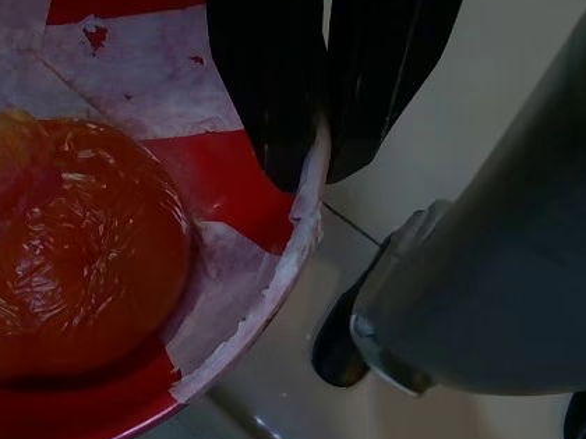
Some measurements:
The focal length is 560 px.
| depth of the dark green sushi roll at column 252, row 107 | dark green sushi roll not visible |
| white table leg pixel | white table leg not visible |
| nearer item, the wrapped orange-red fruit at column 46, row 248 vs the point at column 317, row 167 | the point at column 317, row 167 |
